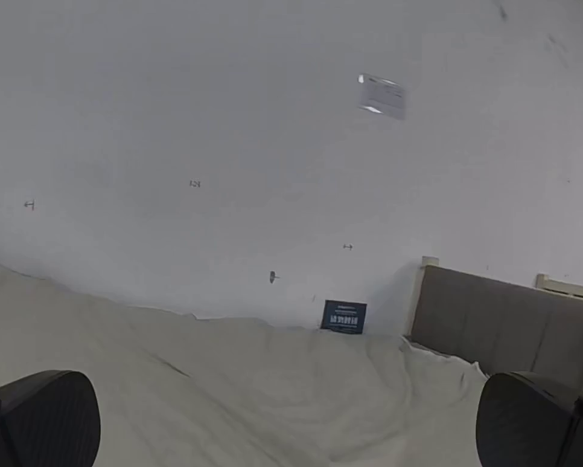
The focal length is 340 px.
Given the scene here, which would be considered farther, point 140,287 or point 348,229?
point 348,229

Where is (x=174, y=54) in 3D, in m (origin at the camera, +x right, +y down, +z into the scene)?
(-0.447, -0.679, 1.141)

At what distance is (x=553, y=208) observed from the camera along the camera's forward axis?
1541 millimetres

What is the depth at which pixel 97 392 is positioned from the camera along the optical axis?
20.06 inches

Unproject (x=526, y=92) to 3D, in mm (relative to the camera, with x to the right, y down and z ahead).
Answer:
(1289, -743, 1479)

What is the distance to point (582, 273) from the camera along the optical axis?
5.341ft

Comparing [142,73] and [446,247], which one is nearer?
[142,73]

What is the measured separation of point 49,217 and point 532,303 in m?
1.576

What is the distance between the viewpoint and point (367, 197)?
1322 mm

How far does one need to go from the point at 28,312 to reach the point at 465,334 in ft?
4.112

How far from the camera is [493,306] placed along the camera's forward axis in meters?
0.868

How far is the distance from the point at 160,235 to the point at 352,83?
3.134ft

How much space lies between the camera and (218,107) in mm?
1190

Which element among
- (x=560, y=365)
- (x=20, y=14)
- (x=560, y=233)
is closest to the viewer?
(x=560, y=365)

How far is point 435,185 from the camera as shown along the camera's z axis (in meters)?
1.378

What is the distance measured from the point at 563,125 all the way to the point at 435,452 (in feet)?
6.507

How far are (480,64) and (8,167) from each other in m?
2.187

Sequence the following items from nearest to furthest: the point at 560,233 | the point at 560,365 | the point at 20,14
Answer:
the point at 560,365, the point at 20,14, the point at 560,233

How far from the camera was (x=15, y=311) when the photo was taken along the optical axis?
695 millimetres

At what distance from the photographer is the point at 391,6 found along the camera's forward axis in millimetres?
1308

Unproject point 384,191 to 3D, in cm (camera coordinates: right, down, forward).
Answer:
(37.2, -16.4, 133.5)

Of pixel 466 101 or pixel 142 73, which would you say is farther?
pixel 466 101

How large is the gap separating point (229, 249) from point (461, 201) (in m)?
1.019
